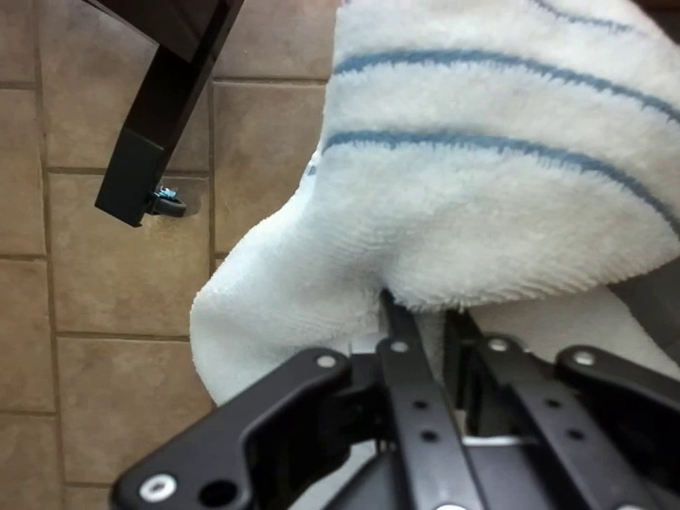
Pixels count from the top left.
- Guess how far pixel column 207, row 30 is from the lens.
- 0.71 meters
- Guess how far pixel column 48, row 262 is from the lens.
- 0.95 meters
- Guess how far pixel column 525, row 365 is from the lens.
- 0.12 meters
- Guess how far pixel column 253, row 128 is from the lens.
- 0.89 meters
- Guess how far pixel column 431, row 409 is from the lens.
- 0.10 meters
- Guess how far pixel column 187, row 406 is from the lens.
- 0.98 meters
